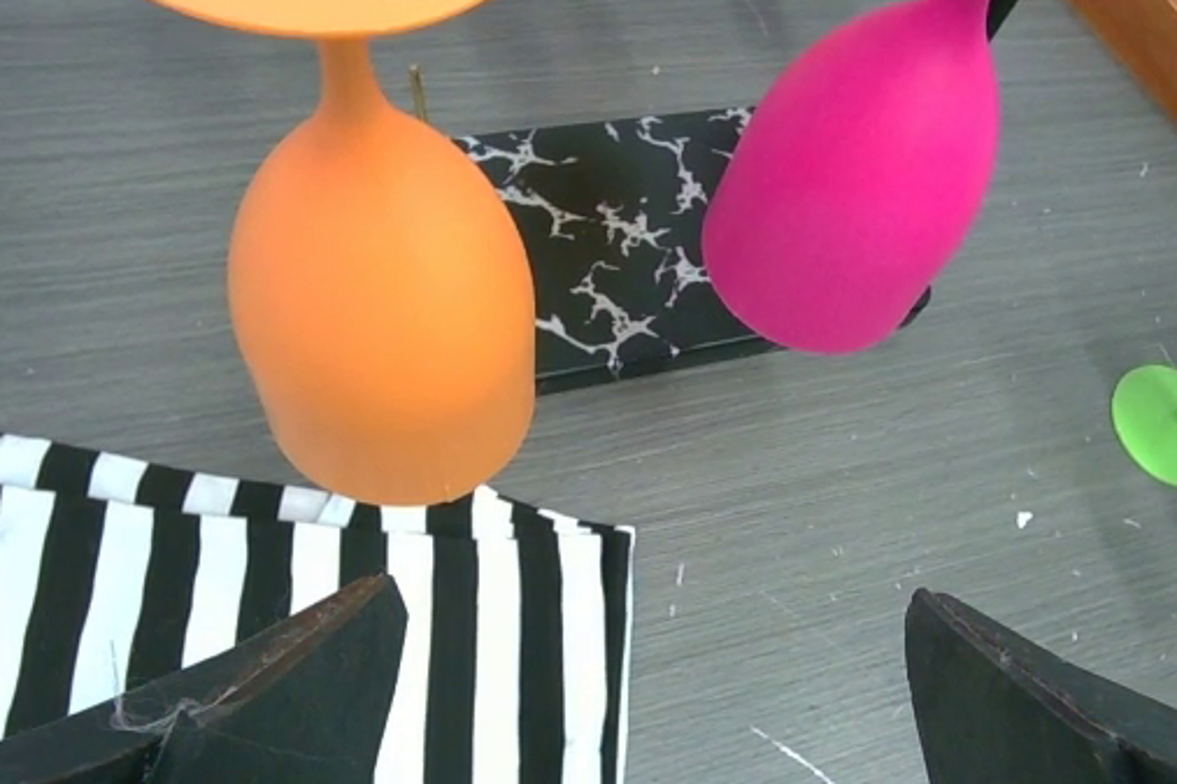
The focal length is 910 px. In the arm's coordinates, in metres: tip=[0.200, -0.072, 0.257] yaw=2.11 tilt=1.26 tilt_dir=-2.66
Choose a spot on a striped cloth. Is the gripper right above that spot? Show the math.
Striped cloth: at (89, 573)
Spot straight below the gripper: (545, 747)
Gap right in the picture ≈ -0.183 m
Gap up in the picture ≈ 0.060 m
Picture right, in the arm's axes = (cos(yaw), sin(yaw)) = (cos(2.11), sin(2.11)) = (-0.513, 0.858)
Picture up, in the arm's axes = (-sin(yaw), cos(yaw)) = (-0.858, -0.513)
Move = gap right × picture right + gap up × picture up = -0.183 × (-0.513, 0.858) + 0.060 × (-0.858, -0.513) = (0.042, -0.188) m
New position = tip + move = (0.200, -0.072) + (0.042, -0.188) = (0.242, -0.260) m
Length of the move = √(0.042² + (-0.188)²) = 0.193 m
Lined up (within 0.02 m)? 0.193 ≥ 0.02, so no
